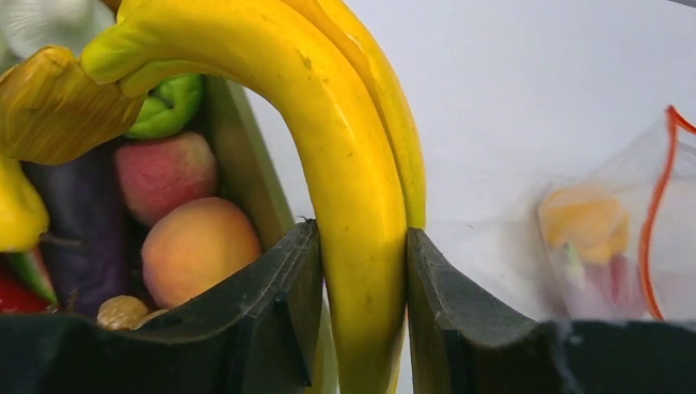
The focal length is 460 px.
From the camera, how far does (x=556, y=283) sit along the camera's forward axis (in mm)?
497

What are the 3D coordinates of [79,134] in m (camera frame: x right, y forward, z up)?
(-0.101, 0.180, 0.024)

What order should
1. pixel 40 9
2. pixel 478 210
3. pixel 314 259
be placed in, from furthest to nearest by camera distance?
pixel 478 210
pixel 40 9
pixel 314 259

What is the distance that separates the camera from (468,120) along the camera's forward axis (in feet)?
1.72

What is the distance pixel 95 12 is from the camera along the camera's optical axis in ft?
0.95

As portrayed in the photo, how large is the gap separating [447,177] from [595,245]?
0.546 feet

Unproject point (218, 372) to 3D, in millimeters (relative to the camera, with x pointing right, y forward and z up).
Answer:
(-14, 52, -19)

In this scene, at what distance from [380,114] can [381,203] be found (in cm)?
2.8

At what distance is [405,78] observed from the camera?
1.684ft

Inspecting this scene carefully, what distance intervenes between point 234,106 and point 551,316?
396 mm

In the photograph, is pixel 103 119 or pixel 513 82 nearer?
pixel 103 119

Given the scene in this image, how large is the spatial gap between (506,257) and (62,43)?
1.402 feet

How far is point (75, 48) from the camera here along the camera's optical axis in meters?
0.29

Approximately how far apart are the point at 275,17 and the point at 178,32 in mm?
30

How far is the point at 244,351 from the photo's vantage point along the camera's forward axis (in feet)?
0.20

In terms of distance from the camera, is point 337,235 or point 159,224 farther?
point 159,224

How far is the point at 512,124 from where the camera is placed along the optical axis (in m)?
0.54

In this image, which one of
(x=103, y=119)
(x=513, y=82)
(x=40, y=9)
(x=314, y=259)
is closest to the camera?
(x=314, y=259)

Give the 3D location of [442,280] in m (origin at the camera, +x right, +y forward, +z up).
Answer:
(0.020, 0.095, -0.017)

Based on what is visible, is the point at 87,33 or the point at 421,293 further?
the point at 87,33

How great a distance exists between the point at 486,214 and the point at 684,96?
42.5 cm

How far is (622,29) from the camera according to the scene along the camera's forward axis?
655 mm

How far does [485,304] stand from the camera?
0.08 meters
